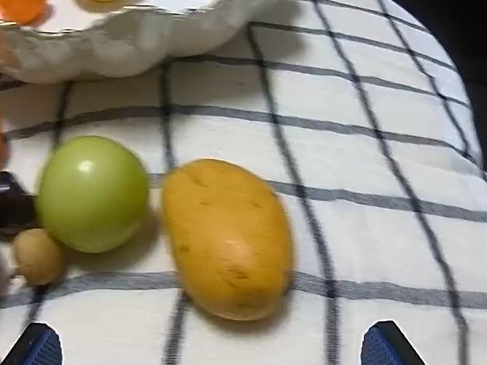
Poking the small dark fruit located at [6, 207] so it drifts toward the yellow mango: left or right side, as the camera sees it?
(1) left
(2) right
1
After a horizontal flip of the picture, would the yellow mango sit further to the right or left than the small dark fruit located at [6, 207]?
(1) right
(2) left
2
